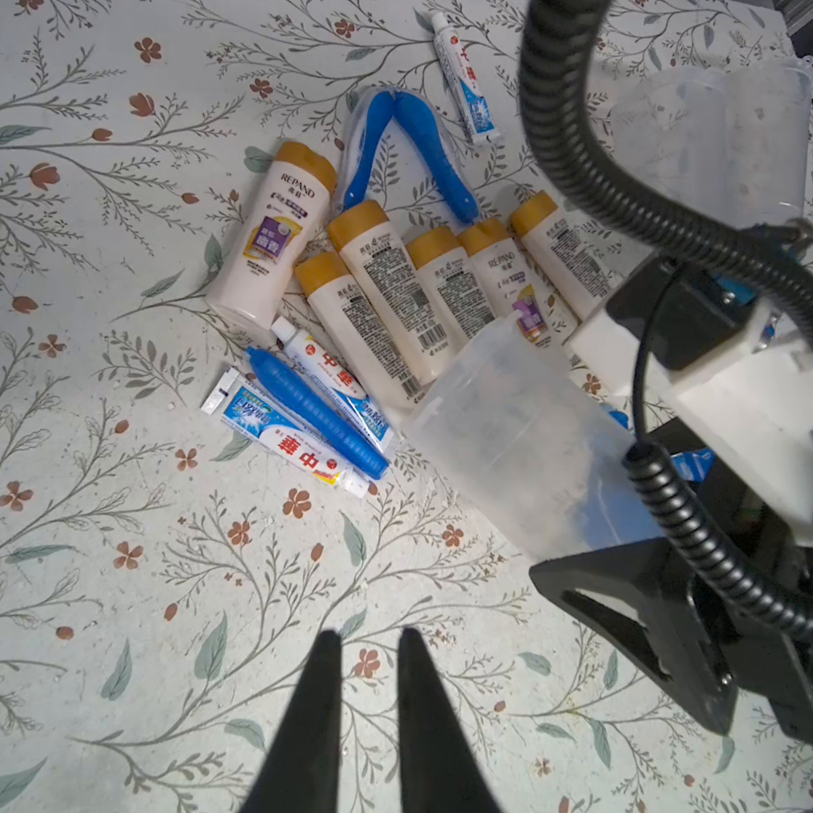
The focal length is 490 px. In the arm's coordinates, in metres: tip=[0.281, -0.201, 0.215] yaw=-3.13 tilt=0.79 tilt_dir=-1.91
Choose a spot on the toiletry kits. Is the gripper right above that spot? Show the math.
Toiletry kits: at (376, 293)
Spot straight below the gripper: (249, 565)
Gap right in the picture ≈ 0.067 m
Gap up in the picture ≈ 0.150 m
Picture right, in the arm's axes = (cos(yaw), sin(yaw)) = (cos(-3.13), sin(-3.13)) = (-1.000, -0.012)
Picture up, in the arm's axes = (-sin(yaw), cos(yaw)) = (0.012, -1.000)
Move = gap right · picture right + gap up · picture up = 0.067 · (-1.000, -0.012) + 0.150 · (0.012, -1.000) = (-0.065, -0.151) m
Target = tip + move = (0.281, -0.201) + (-0.065, -0.151) = (0.216, -0.352) m
Distance to move = √((-0.065)² + (-0.151)²) = 0.164 m
Lined up (within 0.02 m)? 0.164 ≥ 0.02, so no
